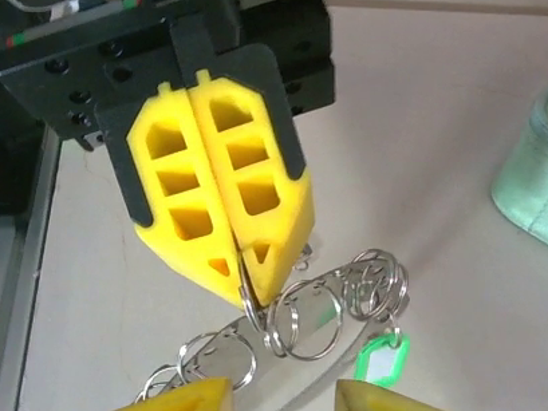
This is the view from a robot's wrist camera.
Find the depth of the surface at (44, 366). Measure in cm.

30.6 centimetres

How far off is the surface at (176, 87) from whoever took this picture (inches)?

5.9 inches

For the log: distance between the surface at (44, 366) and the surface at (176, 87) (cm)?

22.9 centimetres

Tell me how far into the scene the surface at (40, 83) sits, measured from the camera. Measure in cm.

15.7 centimetres

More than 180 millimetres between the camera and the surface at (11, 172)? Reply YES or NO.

YES

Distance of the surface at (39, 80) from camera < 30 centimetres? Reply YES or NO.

YES

